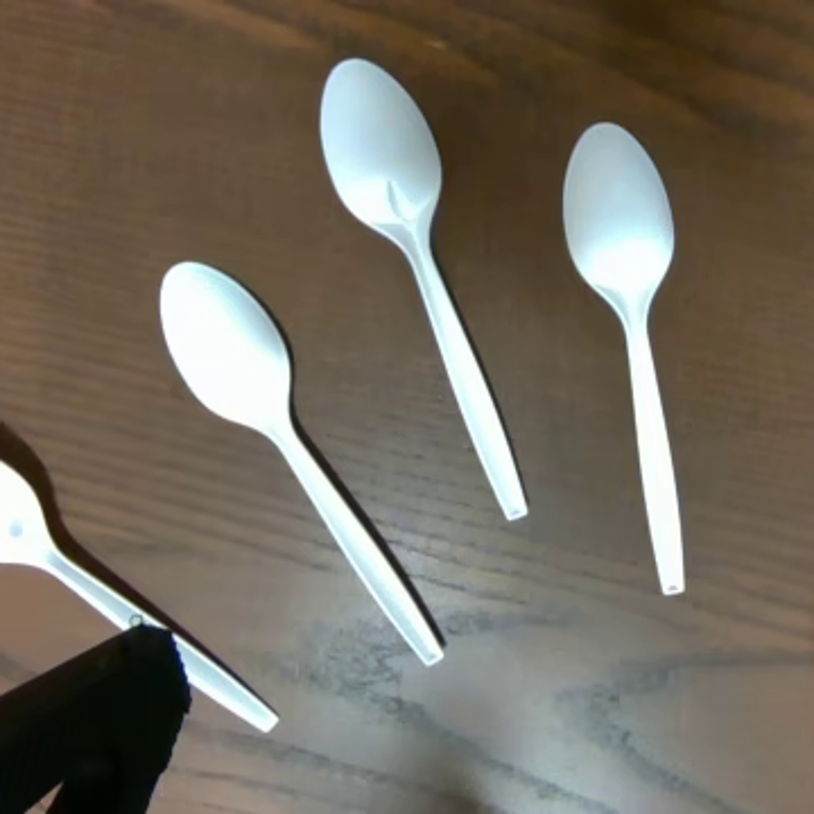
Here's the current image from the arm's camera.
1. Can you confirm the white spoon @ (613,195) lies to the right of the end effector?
Yes
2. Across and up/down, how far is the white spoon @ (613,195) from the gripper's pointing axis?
Right 0.034m, then up 0.027m
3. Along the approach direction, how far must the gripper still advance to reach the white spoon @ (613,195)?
0.188m
